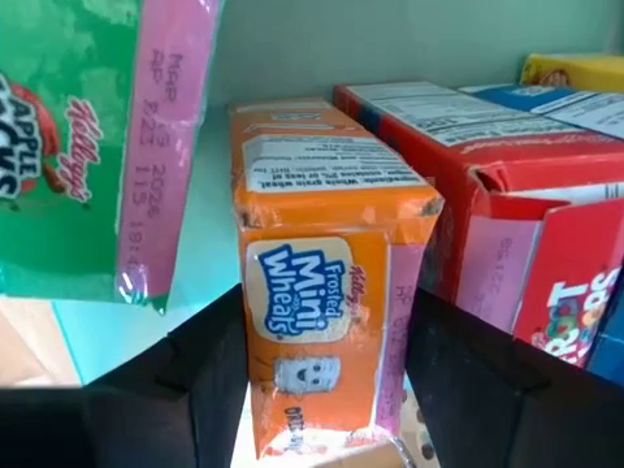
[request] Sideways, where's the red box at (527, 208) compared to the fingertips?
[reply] right by 3.6 centimetres
